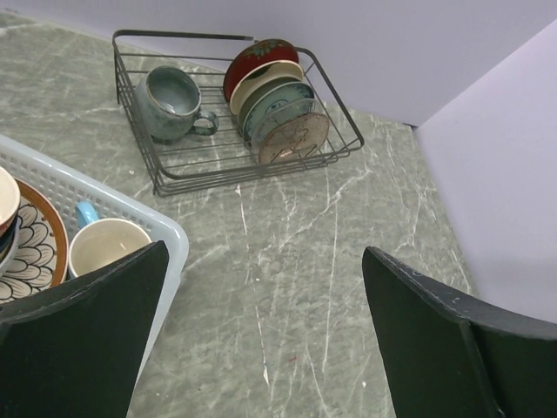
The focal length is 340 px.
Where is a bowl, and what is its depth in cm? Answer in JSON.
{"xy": [265, 51], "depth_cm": 57.2}
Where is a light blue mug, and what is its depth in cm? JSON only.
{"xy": [167, 93], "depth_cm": 50.9}
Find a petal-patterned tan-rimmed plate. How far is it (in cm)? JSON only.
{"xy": [37, 269], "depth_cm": 35.4}
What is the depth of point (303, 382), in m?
0.503
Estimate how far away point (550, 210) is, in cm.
74.5
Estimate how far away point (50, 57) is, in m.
0.539
